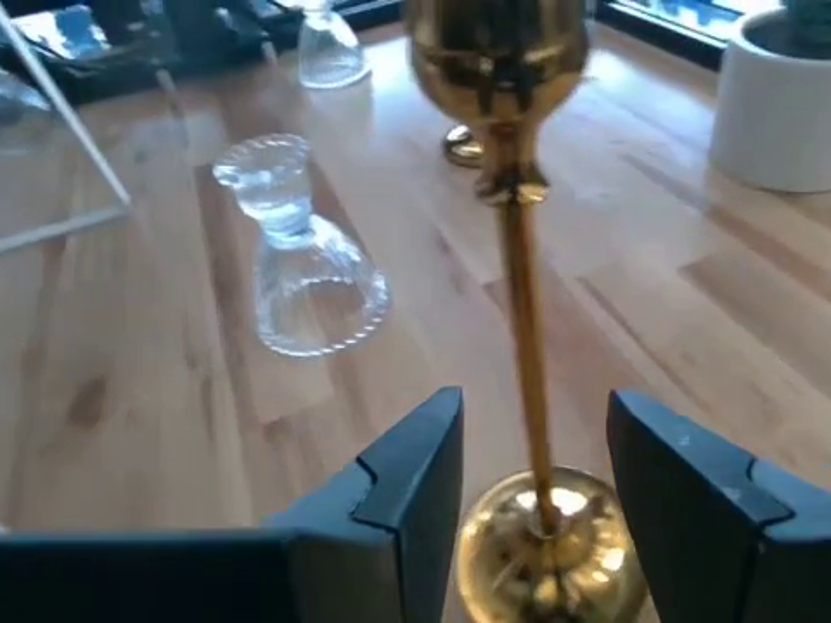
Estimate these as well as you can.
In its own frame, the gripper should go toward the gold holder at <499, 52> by 1 centimetre left and 6 centimetres up.
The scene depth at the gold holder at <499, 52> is 7 centimetres.
